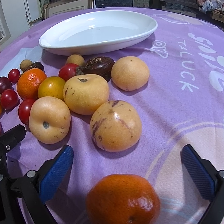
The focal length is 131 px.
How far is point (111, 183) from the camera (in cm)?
6.9
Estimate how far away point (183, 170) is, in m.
0.10
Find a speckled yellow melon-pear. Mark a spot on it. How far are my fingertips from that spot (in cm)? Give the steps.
Where the fingertips would meet: pixel (128, 146), depth ≈ 12.9 cm
Speckled yellow melon-pear: pixel (115, 125), depth ≈ 9.4 cm
Ahead = object depth - fingertip depth = 9.4 - 12.9 = -3.5 cm
Right of the fingertips ≈ -0.9 cm
Down from the fingertips ≈ -2.5 cm
Distance = sqrt(ahead^2 + right^2 + down^2) = sqrt((-3.5)^2 + (-0.9)^2 + (-2.5)^2) = 4.4 cm
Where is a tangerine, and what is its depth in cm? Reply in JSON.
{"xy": [123, 205], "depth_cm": 5.6}
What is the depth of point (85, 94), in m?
0.11
